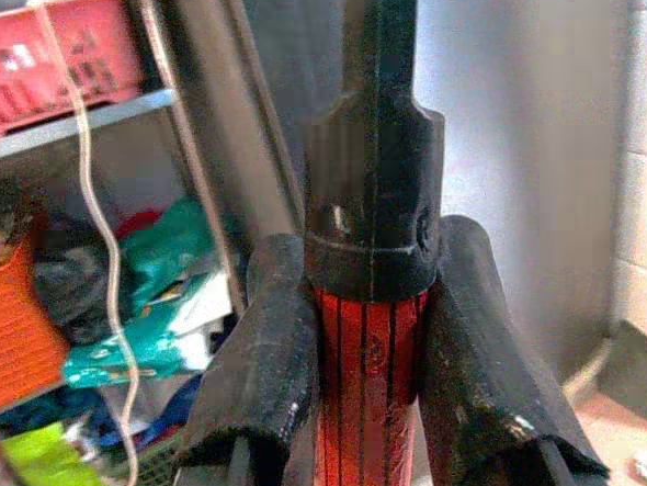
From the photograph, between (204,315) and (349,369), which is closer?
(349,369)

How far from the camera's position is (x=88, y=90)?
1.951 feet

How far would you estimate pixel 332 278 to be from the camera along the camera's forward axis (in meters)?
0.068

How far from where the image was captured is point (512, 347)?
6.0 centimetres

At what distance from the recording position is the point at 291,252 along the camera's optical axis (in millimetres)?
85

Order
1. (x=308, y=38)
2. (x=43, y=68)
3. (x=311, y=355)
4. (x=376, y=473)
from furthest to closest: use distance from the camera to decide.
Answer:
1. (x=43, y=68)
2. (x=308, y=38)
3. (x=376, y=473)
4. (x=311, y=355)

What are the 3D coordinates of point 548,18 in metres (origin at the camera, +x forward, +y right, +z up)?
(0.561, 0.285, 0.285)

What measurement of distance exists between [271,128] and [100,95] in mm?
284

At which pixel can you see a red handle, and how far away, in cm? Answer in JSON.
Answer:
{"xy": [364, 392], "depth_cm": 7.7}

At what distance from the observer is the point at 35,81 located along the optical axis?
56.4cm

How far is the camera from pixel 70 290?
0.675 m

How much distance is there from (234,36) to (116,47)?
232 millimetres

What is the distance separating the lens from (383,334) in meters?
0.070

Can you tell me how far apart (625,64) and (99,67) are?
2.463 ft

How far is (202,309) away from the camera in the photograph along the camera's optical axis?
731 mm

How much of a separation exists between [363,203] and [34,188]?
3.428 feet

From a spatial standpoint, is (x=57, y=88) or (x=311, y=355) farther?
(x=57, y=88)

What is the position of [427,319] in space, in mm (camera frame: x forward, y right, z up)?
(74, 17, -13)
